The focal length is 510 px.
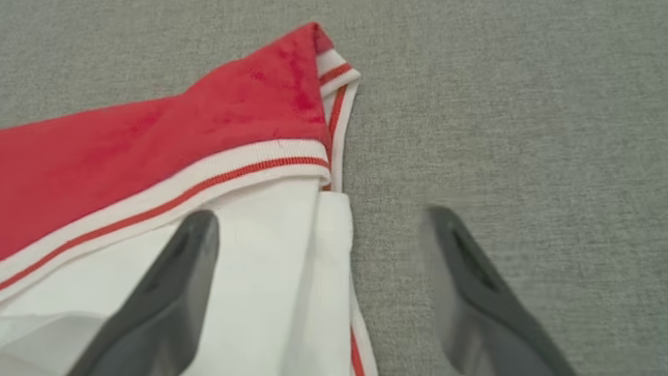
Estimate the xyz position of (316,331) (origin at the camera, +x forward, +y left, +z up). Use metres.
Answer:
(0.157, 0.006, -0.044)

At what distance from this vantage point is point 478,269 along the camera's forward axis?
0.093 metres

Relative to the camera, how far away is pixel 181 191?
183 millimetres

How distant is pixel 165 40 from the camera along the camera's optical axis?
0.825 ft

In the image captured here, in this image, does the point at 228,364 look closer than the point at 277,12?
Yes

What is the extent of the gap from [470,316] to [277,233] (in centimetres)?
9.6

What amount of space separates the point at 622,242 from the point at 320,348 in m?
0.106

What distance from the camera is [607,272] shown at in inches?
6.68

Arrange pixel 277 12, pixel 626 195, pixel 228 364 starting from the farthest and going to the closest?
pixel 277 12 → pixel 626 195 → pixel 228 364

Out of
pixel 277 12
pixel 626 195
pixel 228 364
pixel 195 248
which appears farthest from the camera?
pixel 277 12

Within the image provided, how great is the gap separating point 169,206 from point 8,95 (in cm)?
13.7

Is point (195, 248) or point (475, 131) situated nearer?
point (195, 248)

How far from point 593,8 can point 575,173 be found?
91 mm

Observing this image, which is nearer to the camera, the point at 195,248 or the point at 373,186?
the point at 195,248

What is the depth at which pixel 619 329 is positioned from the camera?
0.161 meters

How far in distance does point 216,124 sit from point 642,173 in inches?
6.19

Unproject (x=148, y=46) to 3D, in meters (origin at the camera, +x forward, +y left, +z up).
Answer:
(0.252, 0.094, 0.072)

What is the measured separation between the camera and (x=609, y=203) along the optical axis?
181 millimetres

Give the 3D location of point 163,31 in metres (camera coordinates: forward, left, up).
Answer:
(0.257, 0.089, 0.081)

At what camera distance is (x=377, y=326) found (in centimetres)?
16.8

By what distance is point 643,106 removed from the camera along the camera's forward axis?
201mm

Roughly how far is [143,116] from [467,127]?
13.7 centimetres

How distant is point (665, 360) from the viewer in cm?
15.6
